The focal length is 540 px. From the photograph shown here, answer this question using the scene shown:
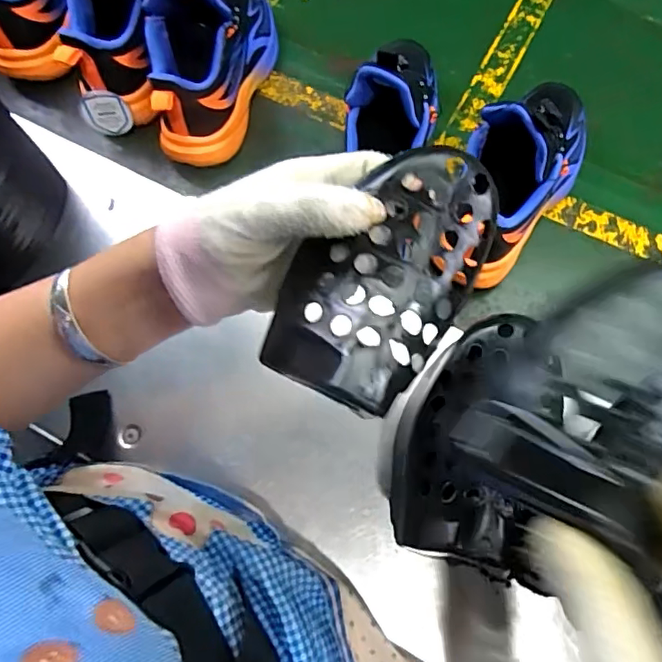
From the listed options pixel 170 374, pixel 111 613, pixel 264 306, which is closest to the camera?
pixel 111 613

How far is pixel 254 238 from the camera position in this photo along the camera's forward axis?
246 mm

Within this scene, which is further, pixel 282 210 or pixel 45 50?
pixel 45 50

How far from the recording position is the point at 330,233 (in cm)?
24.3

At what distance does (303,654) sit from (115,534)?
0.465 ft

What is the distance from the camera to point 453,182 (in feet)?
0.813

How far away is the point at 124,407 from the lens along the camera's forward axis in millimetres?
480

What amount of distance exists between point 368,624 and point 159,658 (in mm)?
212

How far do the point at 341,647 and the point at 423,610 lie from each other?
0.229ft

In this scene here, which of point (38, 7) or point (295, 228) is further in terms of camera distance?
point (38, 7)

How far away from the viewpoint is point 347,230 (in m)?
0.244

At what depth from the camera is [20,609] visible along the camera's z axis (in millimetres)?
222

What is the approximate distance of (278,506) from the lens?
1.462ft

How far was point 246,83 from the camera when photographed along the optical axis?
552 millimetres

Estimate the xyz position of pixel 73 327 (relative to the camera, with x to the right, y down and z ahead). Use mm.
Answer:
(-132, -4, 294)

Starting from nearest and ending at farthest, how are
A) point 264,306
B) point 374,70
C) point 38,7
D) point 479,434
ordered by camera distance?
point 479,434, point 264,306, point 374,70, point 38,7

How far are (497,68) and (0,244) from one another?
0.542 metres

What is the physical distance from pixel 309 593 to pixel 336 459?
10.1 centimetres

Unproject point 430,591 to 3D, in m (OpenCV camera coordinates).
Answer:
(0.077, 0.193, 0.422)

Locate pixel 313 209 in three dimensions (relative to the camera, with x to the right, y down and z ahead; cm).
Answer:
(-0.7, -5.4, 23.4)

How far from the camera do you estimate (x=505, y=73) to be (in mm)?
580

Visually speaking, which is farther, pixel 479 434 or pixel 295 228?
pixel 295 228

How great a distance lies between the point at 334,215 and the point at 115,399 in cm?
32.1
